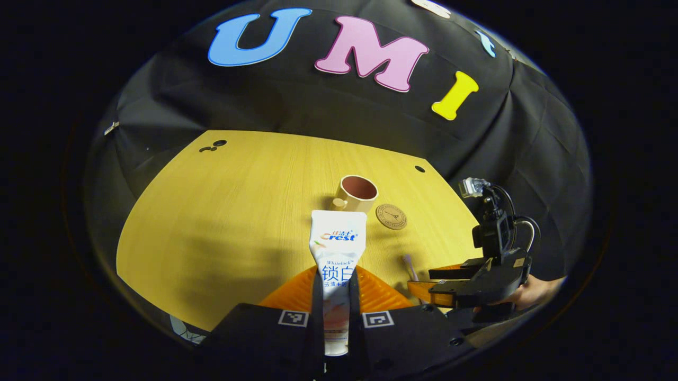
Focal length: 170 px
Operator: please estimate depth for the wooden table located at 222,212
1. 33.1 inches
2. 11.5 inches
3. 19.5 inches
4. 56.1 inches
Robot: 2
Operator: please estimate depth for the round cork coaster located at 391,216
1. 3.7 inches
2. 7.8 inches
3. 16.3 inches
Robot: 3
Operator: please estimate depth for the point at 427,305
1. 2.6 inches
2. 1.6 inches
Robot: 1
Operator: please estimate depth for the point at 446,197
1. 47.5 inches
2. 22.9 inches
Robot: 2
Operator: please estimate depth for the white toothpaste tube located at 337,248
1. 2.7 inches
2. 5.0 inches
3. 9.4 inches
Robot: 2
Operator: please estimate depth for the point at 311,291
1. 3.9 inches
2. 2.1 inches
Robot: 1
